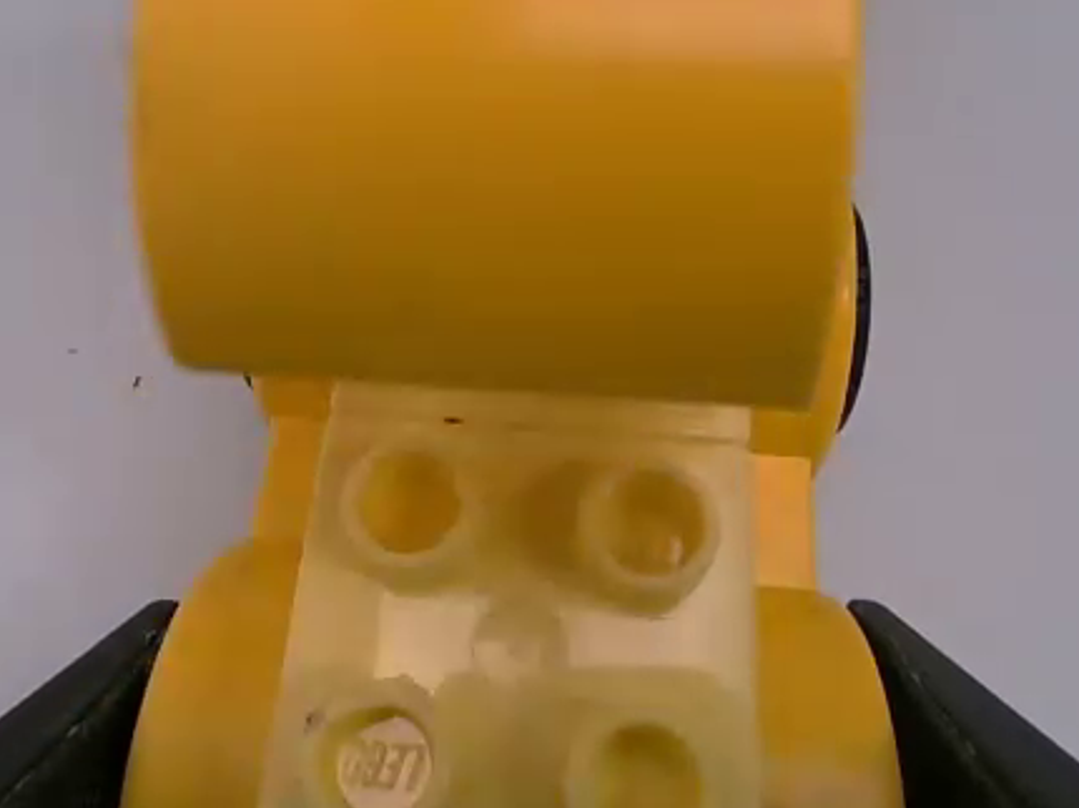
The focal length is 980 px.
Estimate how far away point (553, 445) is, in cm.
6.8
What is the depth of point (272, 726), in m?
0.062
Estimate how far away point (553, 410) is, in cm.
6.8
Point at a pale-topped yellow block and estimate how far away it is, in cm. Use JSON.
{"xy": [510, 641], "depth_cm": 6.4}
